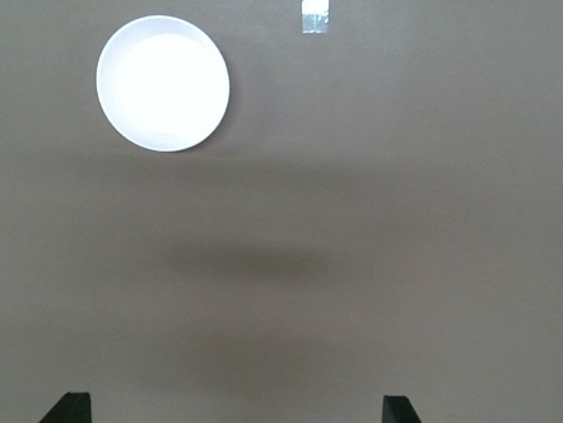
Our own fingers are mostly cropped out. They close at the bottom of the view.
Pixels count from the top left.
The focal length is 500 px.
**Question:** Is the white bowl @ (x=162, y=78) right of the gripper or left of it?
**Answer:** Looks like left.

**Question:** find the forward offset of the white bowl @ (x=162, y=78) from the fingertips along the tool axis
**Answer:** It's 33.7 centimetres.

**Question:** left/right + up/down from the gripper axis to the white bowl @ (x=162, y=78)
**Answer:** It's 9.6 centimetres left and 17.1 centimetres up.

